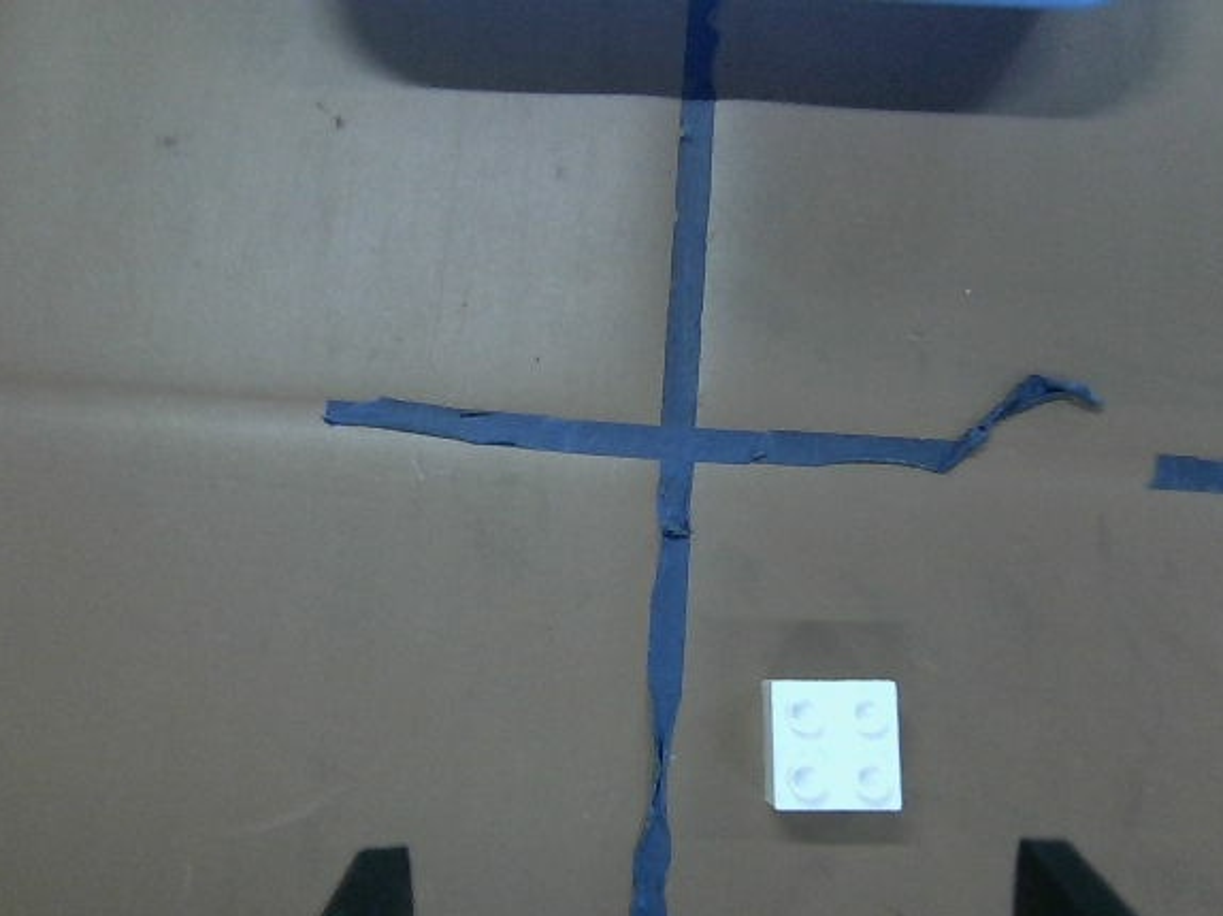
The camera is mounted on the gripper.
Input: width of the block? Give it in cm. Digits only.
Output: 3.3
